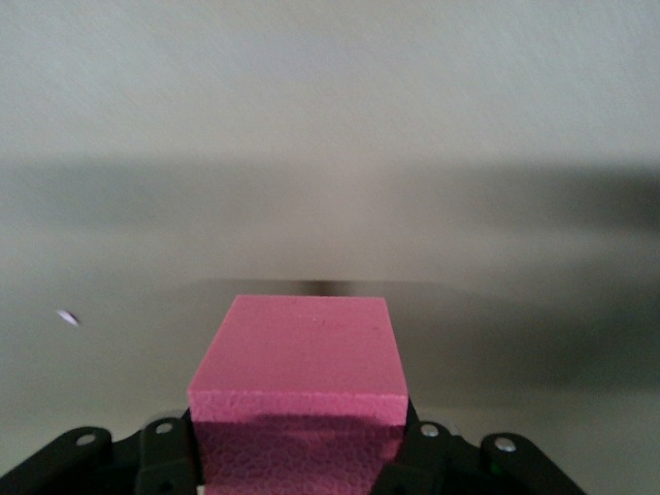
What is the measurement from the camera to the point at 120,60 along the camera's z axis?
0.166m

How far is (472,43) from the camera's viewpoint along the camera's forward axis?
6.26 inches

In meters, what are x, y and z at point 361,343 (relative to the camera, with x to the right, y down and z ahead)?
(0.009, 0.030, 0.132)

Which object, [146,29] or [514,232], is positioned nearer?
[146,29]

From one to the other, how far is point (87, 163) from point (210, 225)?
62 mm

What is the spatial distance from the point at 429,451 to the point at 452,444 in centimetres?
1.0

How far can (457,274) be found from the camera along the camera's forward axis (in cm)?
19.2

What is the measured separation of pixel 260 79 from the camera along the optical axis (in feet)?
0.548

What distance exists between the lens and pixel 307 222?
0.611 ft

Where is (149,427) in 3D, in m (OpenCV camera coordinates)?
(-0.053, 0.050, 0.114)

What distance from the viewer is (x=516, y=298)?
0.637 ft

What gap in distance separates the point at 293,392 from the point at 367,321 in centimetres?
4.7

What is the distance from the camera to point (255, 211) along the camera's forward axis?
18.6cm

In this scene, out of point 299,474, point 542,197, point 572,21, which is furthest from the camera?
point 542,197

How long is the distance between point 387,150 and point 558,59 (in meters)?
0.076

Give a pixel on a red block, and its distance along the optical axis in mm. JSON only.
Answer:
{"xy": [298, 363], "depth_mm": 120}

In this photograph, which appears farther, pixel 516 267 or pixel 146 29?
pixel 516 267

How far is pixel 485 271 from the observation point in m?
0.190
